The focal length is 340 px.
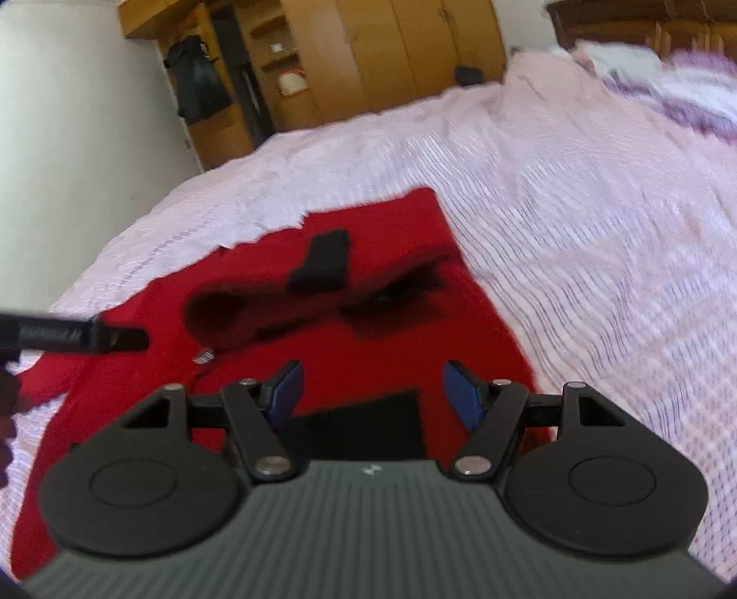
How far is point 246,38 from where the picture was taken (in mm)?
2440

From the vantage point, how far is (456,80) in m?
2.24

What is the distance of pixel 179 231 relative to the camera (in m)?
0.65

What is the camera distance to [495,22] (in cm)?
192.6

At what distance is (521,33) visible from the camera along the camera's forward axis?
5.617 ft

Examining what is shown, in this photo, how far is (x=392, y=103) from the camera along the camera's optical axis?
2.38m

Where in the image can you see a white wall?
[68, 115]

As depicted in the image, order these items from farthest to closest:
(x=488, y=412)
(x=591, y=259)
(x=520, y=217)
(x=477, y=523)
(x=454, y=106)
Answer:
(x=454, y=106)
(x=520, y=217)
(x=591, y=259)
(x=488, y=412)
(x=477, y=523)

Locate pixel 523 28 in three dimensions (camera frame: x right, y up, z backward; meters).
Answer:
(1.001, 1.770, -1.662)

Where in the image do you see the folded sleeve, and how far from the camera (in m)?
(276, 303), 0.241 m

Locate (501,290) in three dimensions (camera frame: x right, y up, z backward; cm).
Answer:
(8.5, -0.1, -22.3)

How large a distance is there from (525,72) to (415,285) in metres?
1.12

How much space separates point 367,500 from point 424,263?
0.663ft

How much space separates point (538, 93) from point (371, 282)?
86.3cm

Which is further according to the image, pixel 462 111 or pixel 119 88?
pixel 119 88

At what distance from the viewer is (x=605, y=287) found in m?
0.19

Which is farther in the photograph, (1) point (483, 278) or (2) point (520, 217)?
(2) point (520, 217)

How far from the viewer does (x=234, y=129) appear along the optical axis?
2.77 meters

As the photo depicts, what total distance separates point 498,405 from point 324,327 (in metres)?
0.17
